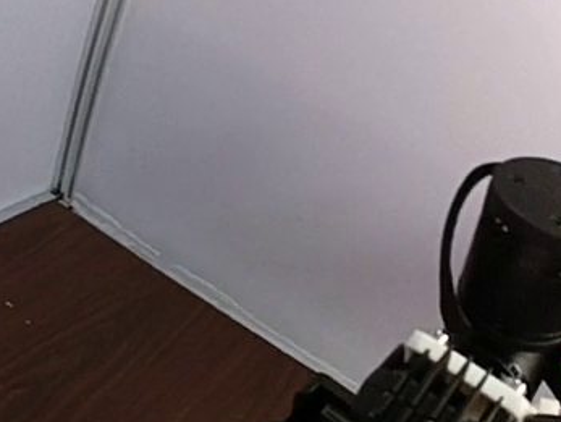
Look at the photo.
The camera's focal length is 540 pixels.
What's the camera's distance to point x=333, y=198?
A: 70 centimetres
B: 105 centimetres
A
I need to know: is point x=375, y=34 over 100 centimetres from the camera?
A: Yes
B: No
B
Now find how far point x=288, y=364 is from point x=469, y=222.
A: 50 centimetres
B: 141 centimetres
C: 84 centimetres
D: 30 centimetres
D
does point x=91, y=175 exceed 100 centimetres in distance from the camera
A: No
B: Yes
A
Please tell me the depth of point x=469, y=222 as seen from the camera.
A: 25 centimetres
B: 16 centimetres
C: 61 centimetres
D: 39 centimetres
C
